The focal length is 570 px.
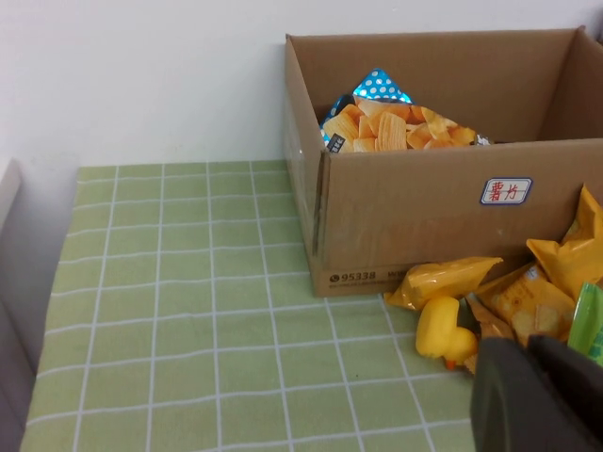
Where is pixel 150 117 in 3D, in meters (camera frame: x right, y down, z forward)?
(-0.156, -0.124, 0.609)

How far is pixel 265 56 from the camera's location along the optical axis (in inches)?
22.86

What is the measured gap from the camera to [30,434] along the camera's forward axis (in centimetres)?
39.6

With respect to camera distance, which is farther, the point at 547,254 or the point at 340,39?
the point at 340,39

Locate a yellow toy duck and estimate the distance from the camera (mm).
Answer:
(441, 330), 439 mm

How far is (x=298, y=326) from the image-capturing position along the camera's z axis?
47.6 cm

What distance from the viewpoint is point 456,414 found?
41.8cm

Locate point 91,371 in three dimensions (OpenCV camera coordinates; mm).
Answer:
(-156, 105, 435)

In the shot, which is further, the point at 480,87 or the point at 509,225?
the point at 480,87

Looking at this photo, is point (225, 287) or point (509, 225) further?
point (225, 287)

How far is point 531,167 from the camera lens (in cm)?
42.4

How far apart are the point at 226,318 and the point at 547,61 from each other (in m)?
0.430

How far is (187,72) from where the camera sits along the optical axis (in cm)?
58.2

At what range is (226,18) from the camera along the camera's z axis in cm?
55.2

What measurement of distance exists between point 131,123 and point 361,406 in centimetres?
38.2

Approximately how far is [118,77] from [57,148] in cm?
11.0

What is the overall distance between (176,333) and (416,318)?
20.2 centimetres

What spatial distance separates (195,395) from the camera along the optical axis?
1.383 feet
